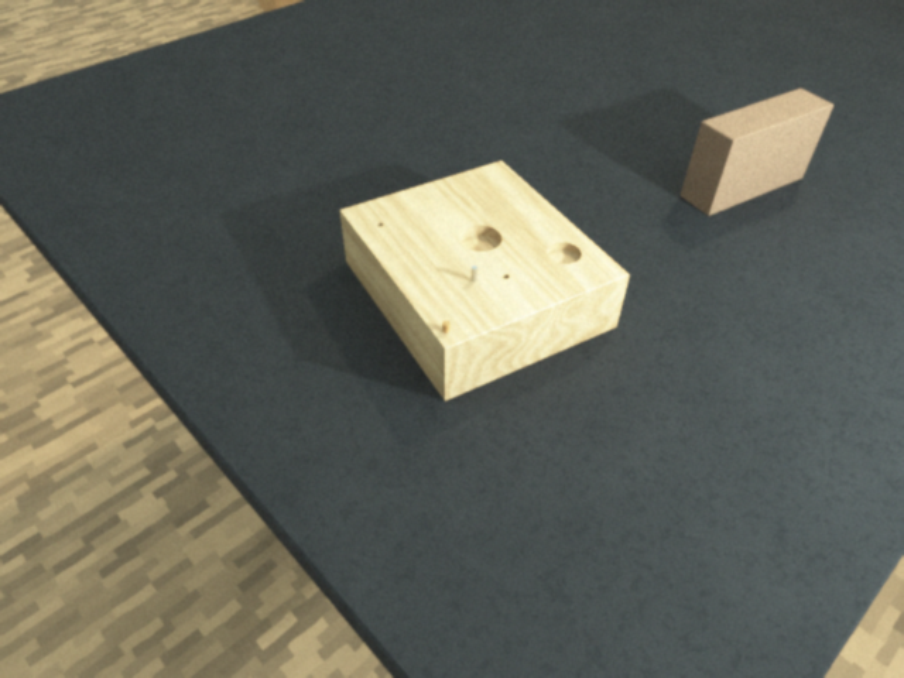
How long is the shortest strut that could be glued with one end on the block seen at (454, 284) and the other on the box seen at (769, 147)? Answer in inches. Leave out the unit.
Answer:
6.9
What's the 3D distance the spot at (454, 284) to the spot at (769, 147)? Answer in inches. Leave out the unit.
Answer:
14.1
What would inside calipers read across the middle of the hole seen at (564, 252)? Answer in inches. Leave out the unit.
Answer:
1.1
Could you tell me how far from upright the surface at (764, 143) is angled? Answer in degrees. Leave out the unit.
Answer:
0
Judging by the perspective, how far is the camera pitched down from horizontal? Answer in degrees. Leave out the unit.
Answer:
46
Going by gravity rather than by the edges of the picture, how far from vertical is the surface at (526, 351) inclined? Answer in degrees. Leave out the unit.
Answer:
0
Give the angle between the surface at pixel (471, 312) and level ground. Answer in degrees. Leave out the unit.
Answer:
0
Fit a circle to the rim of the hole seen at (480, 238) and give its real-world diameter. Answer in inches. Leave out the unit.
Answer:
1.4
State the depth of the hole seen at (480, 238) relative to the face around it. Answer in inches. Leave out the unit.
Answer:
0.4
